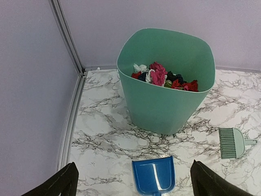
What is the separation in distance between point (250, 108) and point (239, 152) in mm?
236

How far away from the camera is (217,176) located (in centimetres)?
6.3

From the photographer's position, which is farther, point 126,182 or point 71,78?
point 71,78

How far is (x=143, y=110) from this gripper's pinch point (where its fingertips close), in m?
0.239

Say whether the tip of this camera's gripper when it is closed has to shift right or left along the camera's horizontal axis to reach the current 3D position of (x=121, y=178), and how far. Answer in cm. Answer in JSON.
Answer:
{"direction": "left", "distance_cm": 3.6}

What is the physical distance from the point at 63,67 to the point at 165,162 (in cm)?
52.9

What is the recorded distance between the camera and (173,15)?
17.54 inches

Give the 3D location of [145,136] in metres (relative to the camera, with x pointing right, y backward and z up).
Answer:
(0.042, -0.448, -0.119)

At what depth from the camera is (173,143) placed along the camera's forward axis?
0.427 meters

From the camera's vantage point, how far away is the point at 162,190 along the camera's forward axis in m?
0.344

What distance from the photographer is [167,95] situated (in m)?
0.239

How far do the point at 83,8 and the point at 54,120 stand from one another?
432mm

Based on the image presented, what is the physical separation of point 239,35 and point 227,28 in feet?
0.289

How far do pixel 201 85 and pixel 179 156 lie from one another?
23.1 centimetres

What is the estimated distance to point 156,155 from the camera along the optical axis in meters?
0.410

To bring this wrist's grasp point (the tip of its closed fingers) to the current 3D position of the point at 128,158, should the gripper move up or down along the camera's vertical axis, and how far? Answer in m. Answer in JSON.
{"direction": "down", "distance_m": 0.131}

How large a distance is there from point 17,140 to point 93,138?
254mm

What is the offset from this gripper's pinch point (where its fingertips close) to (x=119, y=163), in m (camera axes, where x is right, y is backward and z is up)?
(-0.044, -0.308, -0.145)

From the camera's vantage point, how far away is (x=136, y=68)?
396 mm

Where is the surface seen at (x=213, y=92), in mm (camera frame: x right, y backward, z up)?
(351, -534, 38)

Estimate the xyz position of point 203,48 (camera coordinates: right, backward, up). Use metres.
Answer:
(0.188, -0.316, 0.139)

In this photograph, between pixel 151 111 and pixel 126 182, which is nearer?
pixel 151 111

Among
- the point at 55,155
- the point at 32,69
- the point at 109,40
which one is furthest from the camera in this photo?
the point at 109,40

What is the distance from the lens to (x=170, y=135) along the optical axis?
0.444 metres

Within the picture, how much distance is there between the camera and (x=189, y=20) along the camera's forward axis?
0.454m

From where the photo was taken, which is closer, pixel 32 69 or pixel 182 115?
pixel 182 115

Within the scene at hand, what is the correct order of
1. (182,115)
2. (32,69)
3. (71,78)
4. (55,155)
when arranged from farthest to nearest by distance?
(71,78)
(55,155)
(32,69)
(182,115)
